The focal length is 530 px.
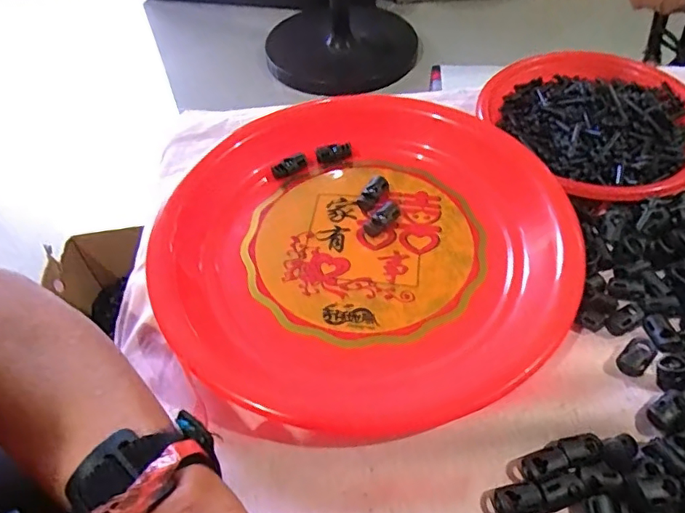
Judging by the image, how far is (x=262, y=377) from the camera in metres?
0.287

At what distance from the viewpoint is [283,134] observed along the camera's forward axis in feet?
1.290

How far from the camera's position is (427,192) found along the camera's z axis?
0.378 meters

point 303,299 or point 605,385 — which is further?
point 303,299

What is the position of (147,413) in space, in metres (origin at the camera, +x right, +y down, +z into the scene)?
(-0.086, 0.070, 0.232)

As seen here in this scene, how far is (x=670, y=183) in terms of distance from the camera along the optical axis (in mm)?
348

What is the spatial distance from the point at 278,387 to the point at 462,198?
0.185 meters

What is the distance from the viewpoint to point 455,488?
0.256 m

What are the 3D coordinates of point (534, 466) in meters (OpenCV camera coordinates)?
(0.093, 0.102, 0.257)

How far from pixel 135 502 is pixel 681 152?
389 millimetres

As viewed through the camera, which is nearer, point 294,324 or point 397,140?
point 294,324

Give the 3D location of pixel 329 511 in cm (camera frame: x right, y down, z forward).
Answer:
(-0.6, 12.1, 24.9)

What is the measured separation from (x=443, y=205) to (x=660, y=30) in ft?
2.251

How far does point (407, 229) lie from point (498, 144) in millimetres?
95

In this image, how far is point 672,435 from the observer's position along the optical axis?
259 mm

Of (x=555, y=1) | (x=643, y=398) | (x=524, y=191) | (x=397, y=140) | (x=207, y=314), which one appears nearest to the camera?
(x=643, y=398)

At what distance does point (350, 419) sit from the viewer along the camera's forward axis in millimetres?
276

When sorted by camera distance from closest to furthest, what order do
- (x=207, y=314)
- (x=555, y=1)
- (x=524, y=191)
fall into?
1. (x=207, y=314)
2. (x=524, y=191)
3. (x=555, y=1)

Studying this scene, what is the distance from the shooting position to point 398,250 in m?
0.341

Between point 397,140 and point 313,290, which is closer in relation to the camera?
point 313,290

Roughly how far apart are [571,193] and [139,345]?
0.292 m

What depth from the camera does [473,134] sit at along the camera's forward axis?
391 millimetres

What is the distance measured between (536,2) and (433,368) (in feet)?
4.967
